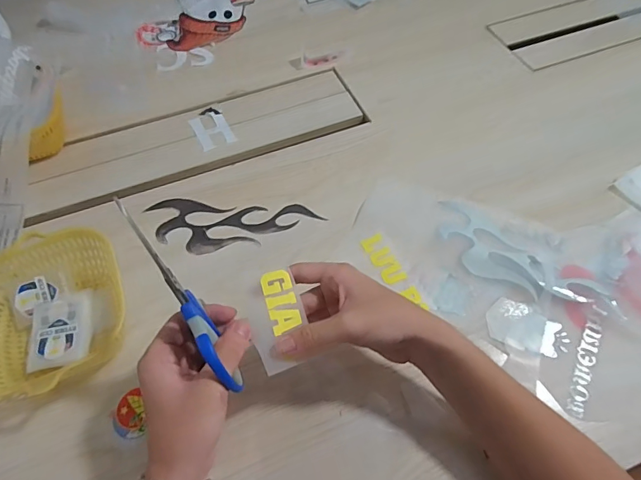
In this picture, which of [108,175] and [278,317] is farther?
[108,175]

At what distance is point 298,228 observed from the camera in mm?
557

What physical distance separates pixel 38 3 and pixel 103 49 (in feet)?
0.922

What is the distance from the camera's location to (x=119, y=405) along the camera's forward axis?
434mm

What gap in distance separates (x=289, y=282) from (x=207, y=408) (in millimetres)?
131

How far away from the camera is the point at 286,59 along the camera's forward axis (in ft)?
2.459

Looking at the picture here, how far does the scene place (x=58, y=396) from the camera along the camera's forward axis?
0.448 meters

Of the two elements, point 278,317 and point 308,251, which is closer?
point 278,317

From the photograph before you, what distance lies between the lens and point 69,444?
41.9cm

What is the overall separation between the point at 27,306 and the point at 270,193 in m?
0.318

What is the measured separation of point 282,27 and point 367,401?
69.8 cm

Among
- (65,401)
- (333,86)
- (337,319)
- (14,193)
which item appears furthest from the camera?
(333,86)

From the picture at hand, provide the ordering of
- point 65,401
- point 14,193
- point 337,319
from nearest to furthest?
point 337,319
point 65,401
point 14,193

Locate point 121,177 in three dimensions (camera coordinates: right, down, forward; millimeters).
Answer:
(-289, -90, 609)

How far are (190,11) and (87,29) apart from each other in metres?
0.206

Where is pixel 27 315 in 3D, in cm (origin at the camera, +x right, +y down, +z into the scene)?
(-33.2, 8.5, 47.5)

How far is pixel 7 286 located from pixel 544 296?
2.037 ft

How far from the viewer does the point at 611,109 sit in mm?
697

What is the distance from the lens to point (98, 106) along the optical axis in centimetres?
70.1

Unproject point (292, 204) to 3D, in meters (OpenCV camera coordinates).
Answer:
(-0.038, -0.049, 0.578)

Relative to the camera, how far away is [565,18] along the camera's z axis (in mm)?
818

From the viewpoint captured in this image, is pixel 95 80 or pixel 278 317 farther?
pixel 95 80

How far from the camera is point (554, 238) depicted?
535mm
